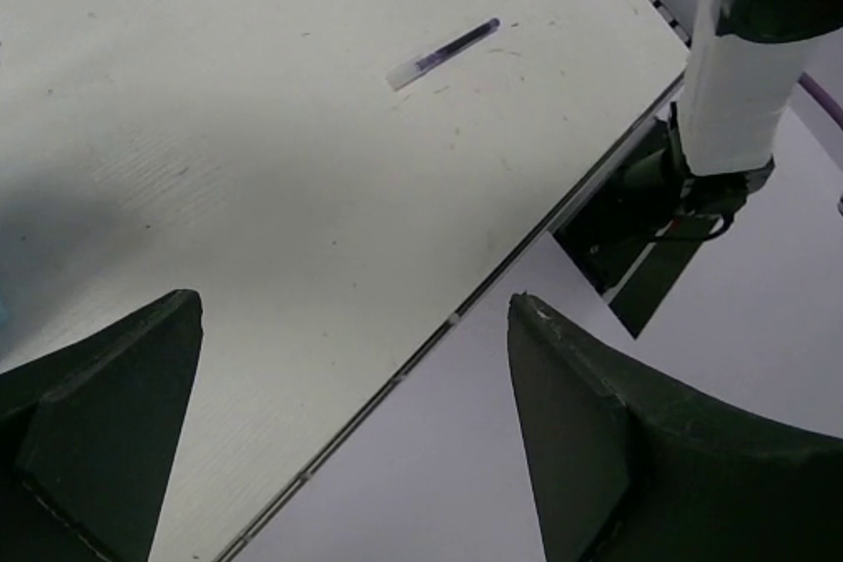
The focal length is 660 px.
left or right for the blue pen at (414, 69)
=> Looks like right.
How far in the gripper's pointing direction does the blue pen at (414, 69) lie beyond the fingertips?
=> 388 millimeters along the approach axis.
